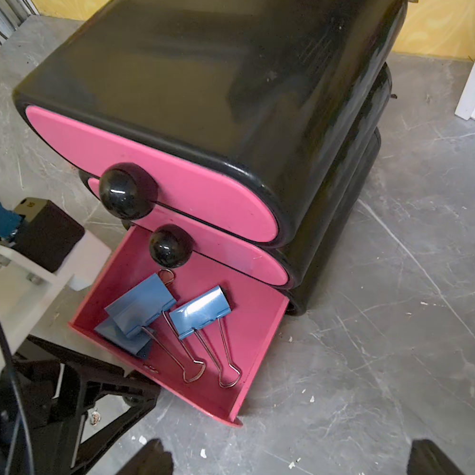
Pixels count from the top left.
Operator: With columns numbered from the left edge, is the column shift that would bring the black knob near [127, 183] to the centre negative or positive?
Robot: positive
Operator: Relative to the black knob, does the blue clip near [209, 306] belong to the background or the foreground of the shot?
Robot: the background
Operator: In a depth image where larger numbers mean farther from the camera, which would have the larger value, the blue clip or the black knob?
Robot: the blue clip
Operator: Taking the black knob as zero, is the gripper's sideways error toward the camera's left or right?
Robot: right
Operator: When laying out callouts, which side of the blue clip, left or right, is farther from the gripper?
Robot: left
